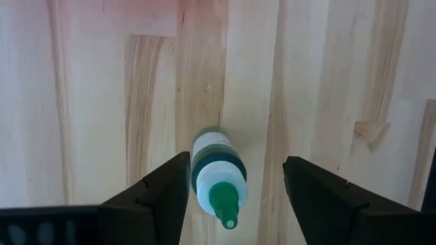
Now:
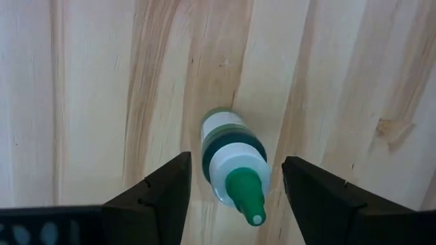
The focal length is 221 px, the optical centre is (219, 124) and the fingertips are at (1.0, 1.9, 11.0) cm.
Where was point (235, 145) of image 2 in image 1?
[217, 163]
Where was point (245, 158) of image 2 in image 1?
[225, 174]
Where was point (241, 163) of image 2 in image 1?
[222, 178]
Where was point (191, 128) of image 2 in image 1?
[185, 148]
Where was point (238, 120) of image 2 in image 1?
[222, 139]
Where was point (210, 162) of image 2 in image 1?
[197, 176]
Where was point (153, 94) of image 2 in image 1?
[148, 122]
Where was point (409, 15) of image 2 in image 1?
[366, 29]
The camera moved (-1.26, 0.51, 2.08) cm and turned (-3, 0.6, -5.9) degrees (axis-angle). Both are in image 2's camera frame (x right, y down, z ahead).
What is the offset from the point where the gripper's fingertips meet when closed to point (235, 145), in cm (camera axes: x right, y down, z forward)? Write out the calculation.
Match in image 1: (217, 163)
Lens distortion: small
With the camera's turn undone = (217, 163) rotated by (3, -0.6, 5.9) degrees = (211, 151)
Shift in x = 211 - 235 = -24 px
Pixels from centre = 211 - 219 = -8 px
Depth = (focal length × move right - pixels from centre × move ahead) / shift = (221 × (-1.26) - (-8) × 2.08) / (-24) = (-278.46 - (-16.64)) / (-24) = -261.82 / (-24) = 10.9 cm
Right of the camera = (x - centre x) × depth / focal length = (235 - 219) × 10.9 / 221 = 0.8 cm
Down from the camera = (y - centre y) × depth / focal length = (145 - 124) × 10.9 / 221 = 1.0 cm
From the fingertips = (right, down, depth) - fingertips = (0.8, 1.0, 10.9) - (1.0, 1.9, 11.0) = (-0.2, -0.9, -0.1) cm
Between the fingers? yes
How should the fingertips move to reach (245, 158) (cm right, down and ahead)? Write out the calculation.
Match in image 1: (225, 174)
Lens distortion: small
With the camera's turn undone = (225, 174) rotated by (3, -0.6, 5.9) degrees = (218, 162)
Shift in x = 218 - 245 = -27 px
Pixels from centre = 218 - 219 = -1 px
Depth = (focal length × move right - pixels from centre × move ahead) / shift = (221 × (-1.26) - (-1) × 2.08) / (-27) = (-278.46 - (-2.08)) / (-27) = -276.38 / (-27) = 10.2 cm
Right of the camera = (x - centre x) × depth / focal length = (245 - 219) × 10.2 / 221 = 1.2 cm
Down from the camera = (y - centre y) × depth / focal length = (158 - 124) × 10.2 / 221 = 1.6 cm
From the fingertips = (right, down, depth) - fingertips = (1.2, 1.6, 10.2) - (1.0, 1.9, 11.0) = (0.2, -0.3, -0.8) cm
Between the fingers? yes
